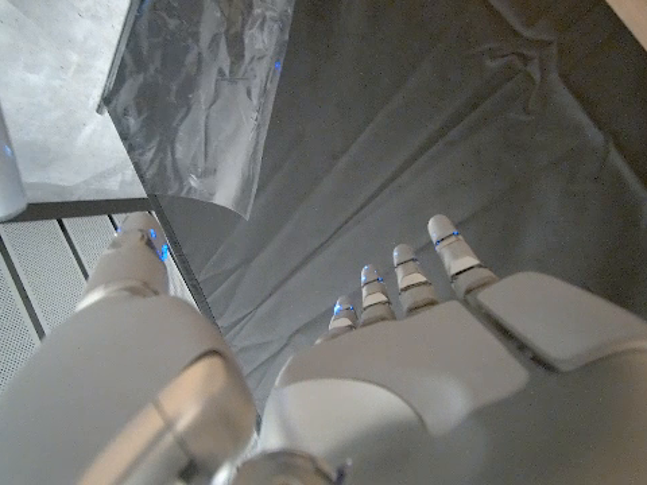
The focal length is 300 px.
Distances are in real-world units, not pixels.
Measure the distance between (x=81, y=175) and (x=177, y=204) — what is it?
33.95 inches

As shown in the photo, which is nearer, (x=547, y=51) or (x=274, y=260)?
(x=547, y=51)

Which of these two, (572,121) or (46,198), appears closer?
(572,121)

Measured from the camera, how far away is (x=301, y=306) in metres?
0.59

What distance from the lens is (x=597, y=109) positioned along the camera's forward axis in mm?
347

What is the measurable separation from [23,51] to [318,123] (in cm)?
91.7

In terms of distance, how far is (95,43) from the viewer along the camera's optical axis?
36.46 inches

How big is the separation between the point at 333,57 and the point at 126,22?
2.256 ft

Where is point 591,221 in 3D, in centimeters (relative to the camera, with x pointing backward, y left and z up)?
(-35.6, -31.8, 2.3)

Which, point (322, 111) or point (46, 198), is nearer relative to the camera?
point (322, 111)

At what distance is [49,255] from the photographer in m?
1.21

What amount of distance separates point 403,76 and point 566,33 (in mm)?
191

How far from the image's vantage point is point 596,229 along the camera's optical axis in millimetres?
354

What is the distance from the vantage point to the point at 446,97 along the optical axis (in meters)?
0.42

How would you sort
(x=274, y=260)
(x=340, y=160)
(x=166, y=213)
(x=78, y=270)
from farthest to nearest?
(x=78, y=270) → (x=166, y=213) → (x=274, y=260) → (x=340, y=160)

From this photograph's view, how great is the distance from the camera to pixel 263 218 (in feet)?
2.04

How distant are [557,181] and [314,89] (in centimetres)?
38.4

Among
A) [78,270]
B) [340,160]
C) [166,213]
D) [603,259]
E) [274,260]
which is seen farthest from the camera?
[78,270]

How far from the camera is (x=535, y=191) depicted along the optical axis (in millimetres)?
380

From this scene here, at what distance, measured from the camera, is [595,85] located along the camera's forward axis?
347 millimetres

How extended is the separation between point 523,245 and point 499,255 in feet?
0.10

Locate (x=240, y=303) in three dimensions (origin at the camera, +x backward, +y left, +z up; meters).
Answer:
(-0.681, 0.189, -0.129)

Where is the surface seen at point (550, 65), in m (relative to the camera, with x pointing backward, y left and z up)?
(-0.365, -0.274, 0.196)
